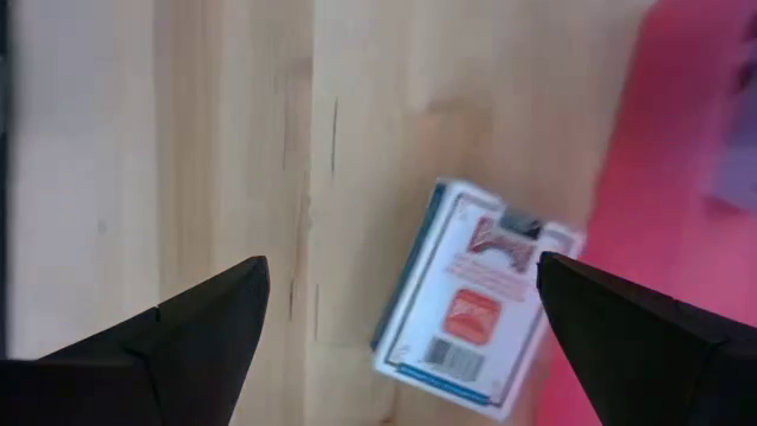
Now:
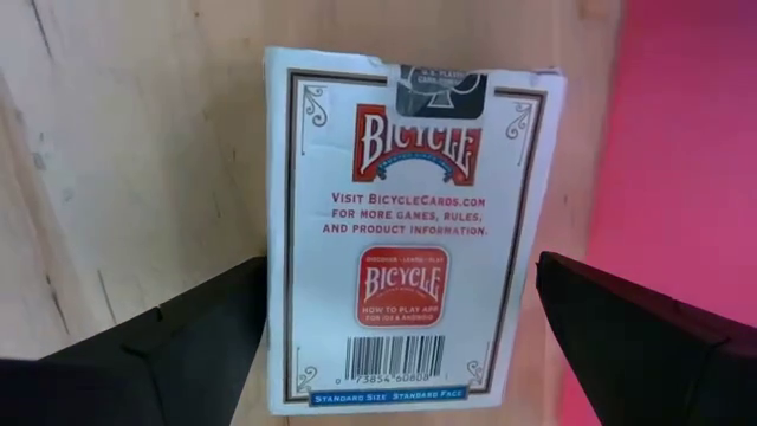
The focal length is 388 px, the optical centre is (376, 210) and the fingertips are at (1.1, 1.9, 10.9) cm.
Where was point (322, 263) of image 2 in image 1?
[436, 286]
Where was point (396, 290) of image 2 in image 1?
[468, 317]
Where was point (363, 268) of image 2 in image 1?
[456, 297]
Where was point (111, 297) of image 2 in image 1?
[320, 300]
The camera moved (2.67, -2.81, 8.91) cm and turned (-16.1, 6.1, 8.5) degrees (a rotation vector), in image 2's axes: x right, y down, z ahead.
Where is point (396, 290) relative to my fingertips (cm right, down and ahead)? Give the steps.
Same point in image 1: (468, 317)
Lens distortion: small
With the camera's turn undone = (468, 317) rotated by (16.1, -6.1, -8.5) degrees = (429, 194)
Parallax in y = 194 − 290 = -96 px
Pixels from centre = 194 − 210 = -16 px
Depth = (focal length × move down − pixels from centre × move ahead) ÷ parallax = (388 × (-2.81) − (-16) × 8.91) ÷ (-96) = (-1090.28 − (-142.56)) ÷ (-96) = -947.72 ÷ (-96) = 9.9 cm
Right of the camera = (x − centre x) × depth ÷ focal length = (396 − 376) × 9.9 ÷ 388 = 0.5 cm
Down from the camera = (y − centre y) × depth ÷ focal length = (290 − 210) × 9.9 ÷ 388 = 2.0 cm
Offset = (right, down, depth) − fingertips = (0.5, 2.0, 9.9) − (1.1, 1.9, 10.9) = (-0.6, 0.1, -1.0) cm
Between the fingers? yes
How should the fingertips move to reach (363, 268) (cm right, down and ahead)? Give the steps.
Same point in image 1: (456, 297)
Lens distortion: small
With the camera's turn undone = (456, 297) rotated by (16.1, -6.1, -8.5) degrees = (416, 177)
Parallax in y = 177 − 268 = -91 px
Pixels from centre = 177 − 210 = -33 px
Depth = (focal length × move down − pixels from centre × move ahead) ÷ parallax = (388 × (-2.81) − (-33) × 8.91) ÷ (-91) = (-1090.28 − (-294.03)) ÷ (-91) = -796.25 ÷ (-91) = 8.8 cm
Right of the camera = (x − centre x) × depth ÷ focal length = (363 − 376) × 8.8 ÷ 388 = -0.3 cm
Down from the camera = (y − centre y) × depth ÷ focal length = (268 − 210) × 8.8 ÷ 388 = 1.3 cm
Offset = (right, down, depth) − fingertips = (-0.3, 1.3, 8.8) − (1.1, 1.9, 10.9) = (-1.4, -0.6, -2.1) cm
Between the fingers? maybe
